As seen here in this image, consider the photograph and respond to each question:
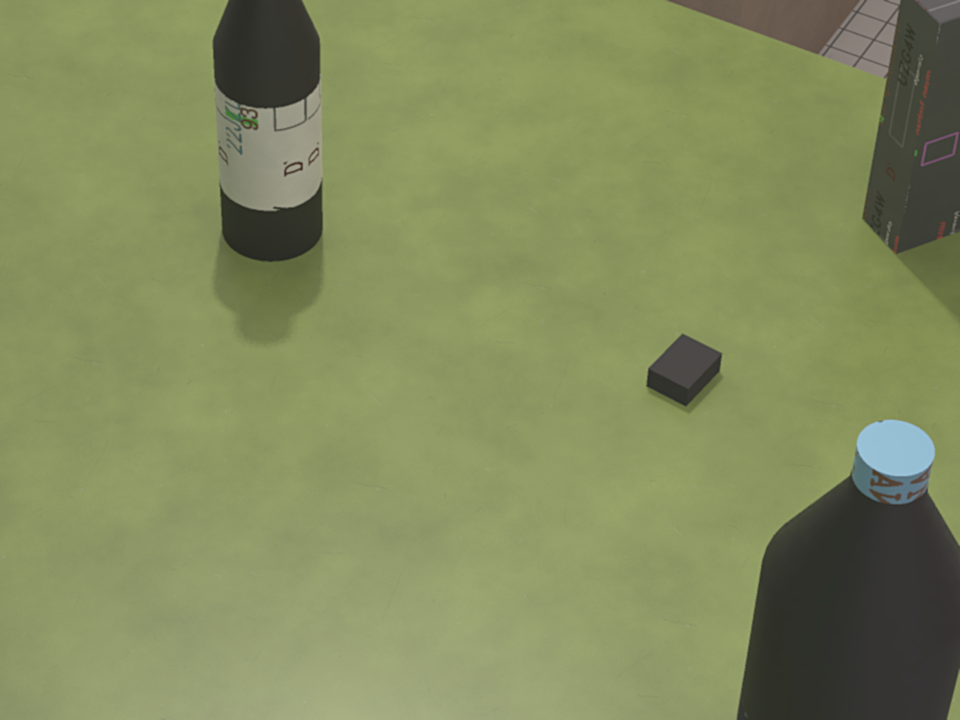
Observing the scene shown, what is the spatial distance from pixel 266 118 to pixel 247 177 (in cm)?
4.7

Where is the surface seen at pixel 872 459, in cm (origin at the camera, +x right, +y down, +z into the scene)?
(15.1, 3.8, 101.4)

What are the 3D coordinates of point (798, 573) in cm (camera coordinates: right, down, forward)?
(12.7, 8.5, 105.2)

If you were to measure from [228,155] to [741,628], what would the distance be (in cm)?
40.3

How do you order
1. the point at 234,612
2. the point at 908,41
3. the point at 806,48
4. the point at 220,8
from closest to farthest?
the point at 234,612 → the point at 908,41 → the point at 220,8 → the point at 806,48

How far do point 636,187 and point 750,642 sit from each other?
1.792ft

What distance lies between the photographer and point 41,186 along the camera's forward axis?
1.586 metres

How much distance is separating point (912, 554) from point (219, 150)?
0.606 m

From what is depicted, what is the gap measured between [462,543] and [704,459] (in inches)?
5.79

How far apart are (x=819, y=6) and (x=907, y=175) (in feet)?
3.743

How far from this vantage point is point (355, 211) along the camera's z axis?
1.578m

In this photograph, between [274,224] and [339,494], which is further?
[274,224]

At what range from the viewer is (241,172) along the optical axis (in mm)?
1501

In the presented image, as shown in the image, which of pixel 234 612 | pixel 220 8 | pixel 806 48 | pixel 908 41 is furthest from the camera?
pixel 806 48

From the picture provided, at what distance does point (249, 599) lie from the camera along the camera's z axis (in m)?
1.360

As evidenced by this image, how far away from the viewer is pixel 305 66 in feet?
4.776

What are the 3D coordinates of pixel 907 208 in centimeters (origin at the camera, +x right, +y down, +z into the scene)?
(25.0, -8.9, 154.0)

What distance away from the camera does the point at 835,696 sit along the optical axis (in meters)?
1.061

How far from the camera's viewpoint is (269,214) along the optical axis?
4.981 ft

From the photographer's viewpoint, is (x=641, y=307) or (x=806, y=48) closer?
(x=641, y=307)

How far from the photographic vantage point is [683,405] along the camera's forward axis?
1.470m

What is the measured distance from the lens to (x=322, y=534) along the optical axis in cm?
139.3
